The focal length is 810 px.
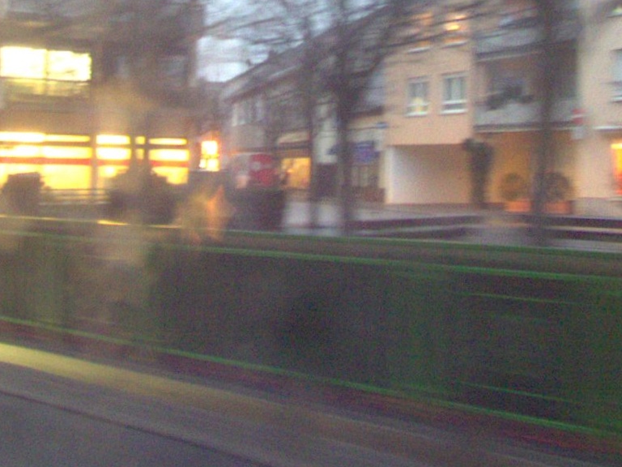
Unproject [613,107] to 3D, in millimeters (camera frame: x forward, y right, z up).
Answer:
(27833, 9531, 4053)

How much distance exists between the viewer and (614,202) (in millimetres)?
28103

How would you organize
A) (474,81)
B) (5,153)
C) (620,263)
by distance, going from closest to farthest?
(620,263) < (5,153) < (474,81)

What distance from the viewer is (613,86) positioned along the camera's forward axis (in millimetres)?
27893

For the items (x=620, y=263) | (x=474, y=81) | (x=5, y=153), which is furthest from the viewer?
(x=474, y=81)

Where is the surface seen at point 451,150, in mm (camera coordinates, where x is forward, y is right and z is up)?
(38224, 6196, 3769)

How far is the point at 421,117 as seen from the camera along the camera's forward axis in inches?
1400

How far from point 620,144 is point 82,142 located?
1850 centimetres

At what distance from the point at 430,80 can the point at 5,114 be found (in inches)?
693

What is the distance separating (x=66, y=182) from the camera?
29.2 meters

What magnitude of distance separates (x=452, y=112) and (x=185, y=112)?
11.0 meters

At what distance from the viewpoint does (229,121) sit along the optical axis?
3875 centimetres

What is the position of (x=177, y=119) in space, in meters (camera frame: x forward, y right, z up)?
(29.29, -4.92, 4.07)

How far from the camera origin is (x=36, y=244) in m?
6.29

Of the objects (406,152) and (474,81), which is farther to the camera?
(406,152)

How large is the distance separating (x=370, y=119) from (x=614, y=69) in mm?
12852

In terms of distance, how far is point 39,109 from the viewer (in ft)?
87.2

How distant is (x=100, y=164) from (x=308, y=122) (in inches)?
474

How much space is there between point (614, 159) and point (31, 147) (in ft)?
65.0

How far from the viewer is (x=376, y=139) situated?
3908 cm

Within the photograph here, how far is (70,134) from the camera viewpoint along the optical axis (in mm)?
29102

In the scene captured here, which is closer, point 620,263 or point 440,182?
point 620,263
